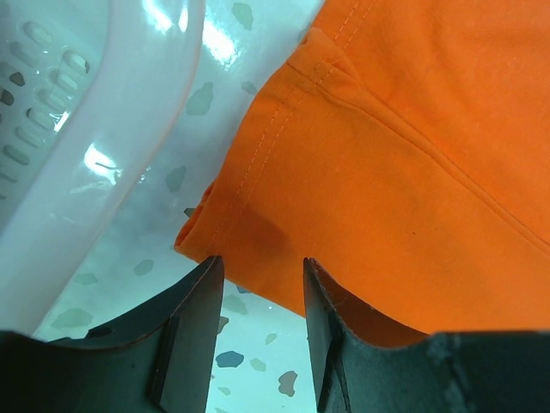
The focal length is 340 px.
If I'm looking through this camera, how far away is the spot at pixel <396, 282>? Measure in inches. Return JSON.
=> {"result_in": 7.5}
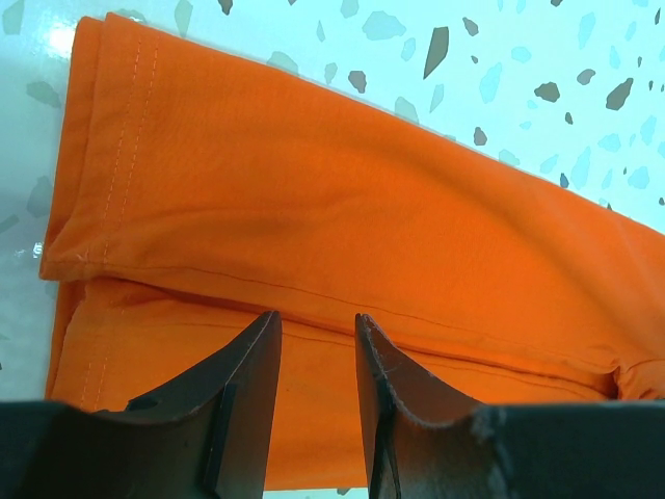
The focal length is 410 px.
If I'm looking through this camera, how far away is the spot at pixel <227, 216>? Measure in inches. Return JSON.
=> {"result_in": 7.2}
